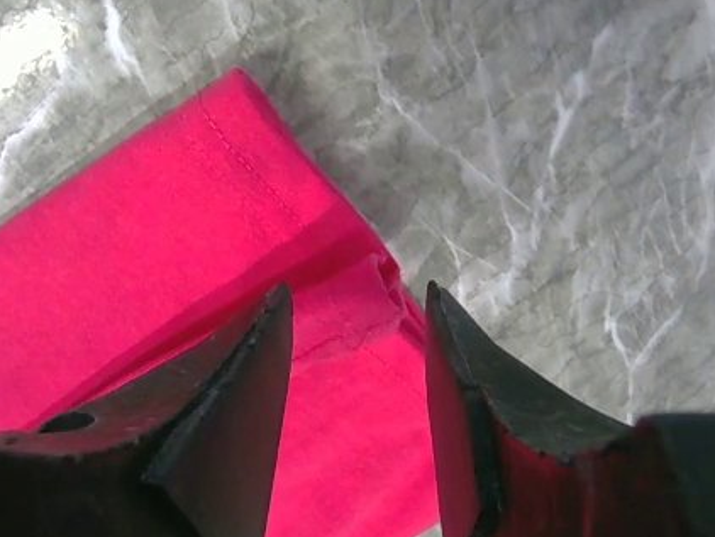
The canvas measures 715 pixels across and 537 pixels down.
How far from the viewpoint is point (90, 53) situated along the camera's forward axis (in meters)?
0.18

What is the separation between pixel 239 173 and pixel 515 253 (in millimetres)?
94

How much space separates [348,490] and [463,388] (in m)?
0.18

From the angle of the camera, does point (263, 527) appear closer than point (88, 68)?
Yes

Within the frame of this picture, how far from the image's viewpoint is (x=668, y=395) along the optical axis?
0.26m

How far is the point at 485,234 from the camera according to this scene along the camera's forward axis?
0.706ft

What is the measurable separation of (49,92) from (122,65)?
2.1cm

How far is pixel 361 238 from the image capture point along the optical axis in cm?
19.9

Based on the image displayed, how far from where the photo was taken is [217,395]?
8.9 cm

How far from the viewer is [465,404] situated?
84mm

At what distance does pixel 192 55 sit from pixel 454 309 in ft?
0.35

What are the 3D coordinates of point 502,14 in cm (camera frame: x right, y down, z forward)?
(4.1, -7.3, 18.4)

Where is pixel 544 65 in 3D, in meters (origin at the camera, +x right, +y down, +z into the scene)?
(0.056, -0.060, 0.192)

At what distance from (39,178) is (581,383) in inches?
7.69

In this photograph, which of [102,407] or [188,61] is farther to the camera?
[188,61]

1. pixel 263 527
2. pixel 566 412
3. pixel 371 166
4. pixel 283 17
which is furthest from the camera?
pixel 371 166

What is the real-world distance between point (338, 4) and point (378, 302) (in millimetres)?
88

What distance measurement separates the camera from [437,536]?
0.27m

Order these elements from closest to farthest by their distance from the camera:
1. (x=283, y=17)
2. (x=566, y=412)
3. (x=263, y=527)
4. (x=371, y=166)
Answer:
(x=566, y=412)
(x=263, y=527)
(x=283, y=17)
(x=371, y=166)

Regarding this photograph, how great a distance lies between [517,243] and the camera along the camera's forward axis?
0.715 ft

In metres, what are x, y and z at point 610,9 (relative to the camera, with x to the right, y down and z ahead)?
(0.074, -0.076, 0.187)

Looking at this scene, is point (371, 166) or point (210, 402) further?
point (371, 166)

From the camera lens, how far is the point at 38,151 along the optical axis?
0.19 meters
